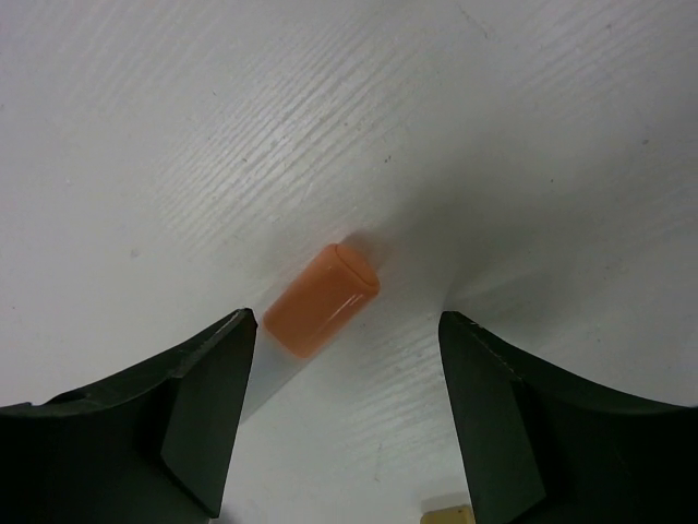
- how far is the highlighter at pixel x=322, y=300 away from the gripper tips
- 1.2 cm
